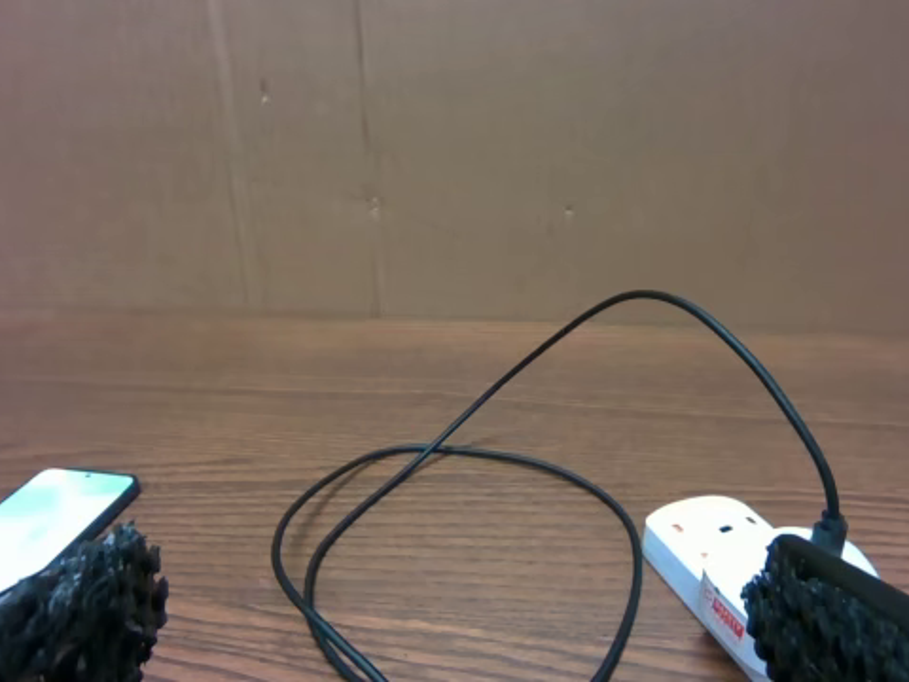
I'm aiming for the phone: left or right from here?
Answer:
left
Distance of the white power strip from the gripper fingertips? Give it in cm. Round it. Just the number.
Answer:
26
After going 14 cm forward, am I still short of the phone?
Answer:
yes
